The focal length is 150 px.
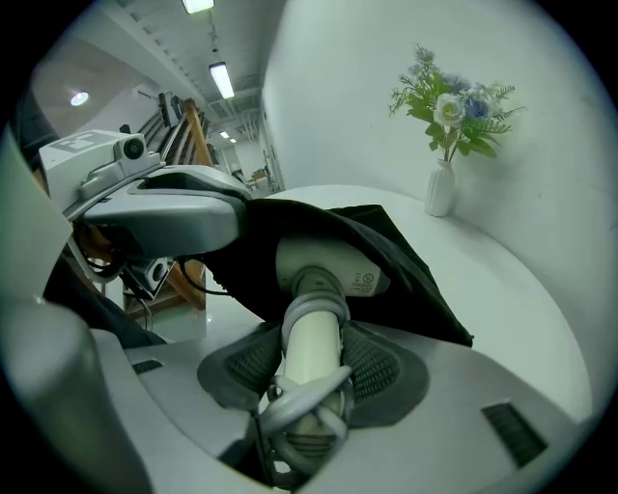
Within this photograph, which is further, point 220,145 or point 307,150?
point 220,145

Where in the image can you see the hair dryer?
[330, 267]

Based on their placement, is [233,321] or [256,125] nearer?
[233,321]

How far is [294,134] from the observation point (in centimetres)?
123.8

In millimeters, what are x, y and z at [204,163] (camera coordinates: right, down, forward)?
(-1882, -1504, 2025)

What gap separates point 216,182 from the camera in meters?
0.08

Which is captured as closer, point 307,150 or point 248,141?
point 307,150

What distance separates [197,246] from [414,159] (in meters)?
0.51

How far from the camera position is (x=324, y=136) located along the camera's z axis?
742 millimetres

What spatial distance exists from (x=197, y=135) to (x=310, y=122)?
2.31m

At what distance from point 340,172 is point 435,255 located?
694 millimetres

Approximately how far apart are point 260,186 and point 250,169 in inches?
24.47

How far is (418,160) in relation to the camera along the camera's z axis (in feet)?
1.04

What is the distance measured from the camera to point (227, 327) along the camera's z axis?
18.1 cm

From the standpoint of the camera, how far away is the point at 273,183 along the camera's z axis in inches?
143.10

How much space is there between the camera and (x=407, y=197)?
0.39 m

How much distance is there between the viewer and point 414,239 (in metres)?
0.25

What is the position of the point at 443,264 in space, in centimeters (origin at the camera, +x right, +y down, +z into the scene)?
(21.4, 2.6, 18.7)
